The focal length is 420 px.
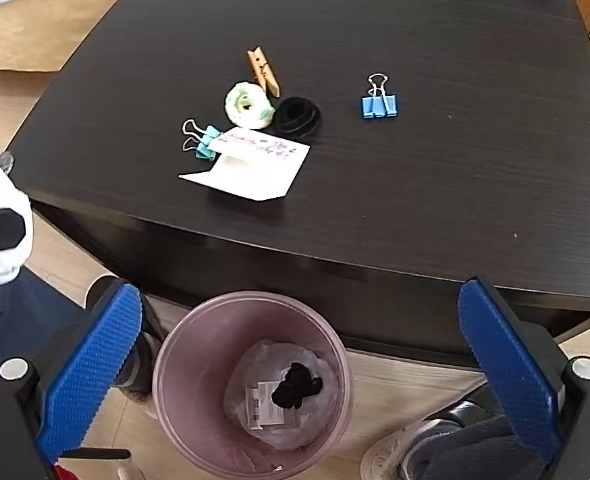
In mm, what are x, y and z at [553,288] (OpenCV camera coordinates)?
(166, 38, 231)

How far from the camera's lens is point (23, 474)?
0.048 meters

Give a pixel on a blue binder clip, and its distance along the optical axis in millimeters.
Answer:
[378, 100], 305 millimeters

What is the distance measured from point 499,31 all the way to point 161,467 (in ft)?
2.426

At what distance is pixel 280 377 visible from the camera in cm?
57.4

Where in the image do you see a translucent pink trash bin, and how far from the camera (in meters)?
(254, 385), 0.570 meters

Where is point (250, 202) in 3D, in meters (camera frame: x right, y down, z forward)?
(-0.031, -0.027, 0.295)

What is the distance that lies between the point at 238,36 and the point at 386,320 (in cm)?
34.5

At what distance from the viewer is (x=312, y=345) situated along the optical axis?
0.561 metres

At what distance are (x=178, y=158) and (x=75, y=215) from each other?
18.7 centimetres

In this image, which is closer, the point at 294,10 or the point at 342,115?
the point at 342,115

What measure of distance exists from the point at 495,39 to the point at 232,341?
477mm

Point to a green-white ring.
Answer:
(249, 105)

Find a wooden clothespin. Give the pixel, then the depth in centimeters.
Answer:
(264,71), 33.3 centimeters

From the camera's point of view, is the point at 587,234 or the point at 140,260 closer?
the point at 587,234

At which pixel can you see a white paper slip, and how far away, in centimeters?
(249, 161), 29.1 centimeters

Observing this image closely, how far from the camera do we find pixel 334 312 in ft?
1.566

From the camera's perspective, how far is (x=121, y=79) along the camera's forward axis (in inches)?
15.02

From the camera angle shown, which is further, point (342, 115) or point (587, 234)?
point (342, 115)

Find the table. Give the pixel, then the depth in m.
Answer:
[466,137], 0.288 m

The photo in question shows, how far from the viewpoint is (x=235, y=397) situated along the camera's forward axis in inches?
22.60

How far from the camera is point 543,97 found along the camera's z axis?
292 mm

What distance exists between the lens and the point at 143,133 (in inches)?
13.47
